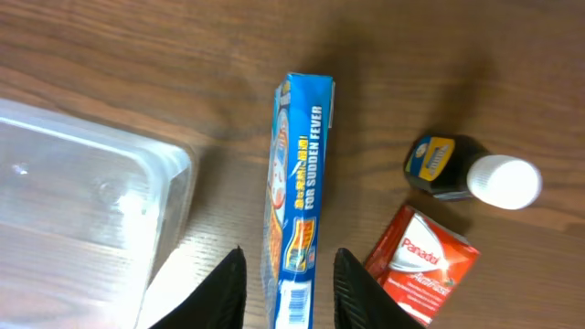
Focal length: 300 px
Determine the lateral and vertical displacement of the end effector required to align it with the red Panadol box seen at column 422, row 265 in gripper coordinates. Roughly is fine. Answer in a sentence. Move the gripper 113 mm right and 113 mm down.
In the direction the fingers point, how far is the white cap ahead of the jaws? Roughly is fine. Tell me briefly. Something like 76 mm.
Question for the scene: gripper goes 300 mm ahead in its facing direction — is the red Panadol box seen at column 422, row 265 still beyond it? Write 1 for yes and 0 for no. 0
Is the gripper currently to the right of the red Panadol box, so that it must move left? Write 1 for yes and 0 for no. 0
